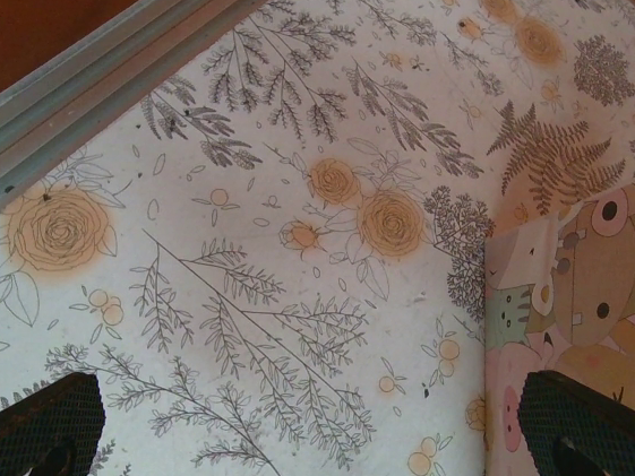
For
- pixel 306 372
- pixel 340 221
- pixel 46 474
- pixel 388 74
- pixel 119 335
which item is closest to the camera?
pixel 46 474

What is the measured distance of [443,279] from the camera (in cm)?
25.6

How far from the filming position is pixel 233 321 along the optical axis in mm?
216

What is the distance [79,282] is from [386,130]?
0.617 feet

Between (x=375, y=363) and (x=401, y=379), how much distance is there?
0.017 m

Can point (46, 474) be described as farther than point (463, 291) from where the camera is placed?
No

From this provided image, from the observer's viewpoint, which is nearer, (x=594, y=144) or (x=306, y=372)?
(x=306, y=372)

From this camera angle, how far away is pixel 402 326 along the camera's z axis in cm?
24.1

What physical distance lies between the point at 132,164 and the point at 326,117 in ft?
0.366

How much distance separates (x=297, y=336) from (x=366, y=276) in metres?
0.050

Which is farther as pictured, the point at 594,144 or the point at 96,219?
the point at 594,144

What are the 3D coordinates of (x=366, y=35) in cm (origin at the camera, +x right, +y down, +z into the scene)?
(3.1, -13.0, 28.4)

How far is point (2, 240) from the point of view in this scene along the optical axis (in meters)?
0.196

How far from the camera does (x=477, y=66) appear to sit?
0.304 m

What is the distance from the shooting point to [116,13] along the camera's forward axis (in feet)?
0.917

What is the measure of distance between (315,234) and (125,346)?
10.9 centimetres

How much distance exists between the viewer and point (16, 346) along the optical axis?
0.187 m

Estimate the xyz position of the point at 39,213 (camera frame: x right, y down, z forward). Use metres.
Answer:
(-0.131, -0.012, 0.203)

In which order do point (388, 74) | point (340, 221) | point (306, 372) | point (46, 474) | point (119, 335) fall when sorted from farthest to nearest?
point (388, 74) → point (340, 221) → point (306, 372) → point (119, 335) → point (46, 474)

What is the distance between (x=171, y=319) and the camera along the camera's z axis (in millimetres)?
208

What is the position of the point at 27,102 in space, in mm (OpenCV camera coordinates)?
(-160, -75, 237)

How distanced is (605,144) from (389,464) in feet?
0.877

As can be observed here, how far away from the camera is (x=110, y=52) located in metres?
0.255
